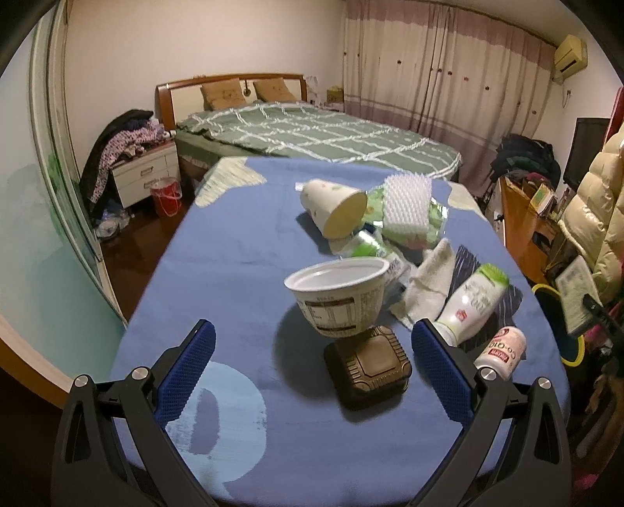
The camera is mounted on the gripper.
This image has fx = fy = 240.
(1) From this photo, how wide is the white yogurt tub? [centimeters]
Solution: I'd estimate 7.6 cm.
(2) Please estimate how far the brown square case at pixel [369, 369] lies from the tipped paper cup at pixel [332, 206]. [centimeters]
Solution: Roughly 21.0 cm.
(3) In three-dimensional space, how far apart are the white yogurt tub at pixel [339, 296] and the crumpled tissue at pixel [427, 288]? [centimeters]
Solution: Straight line: 13.8 cm.
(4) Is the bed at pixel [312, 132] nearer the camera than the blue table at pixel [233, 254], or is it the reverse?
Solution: The blue table, I think.
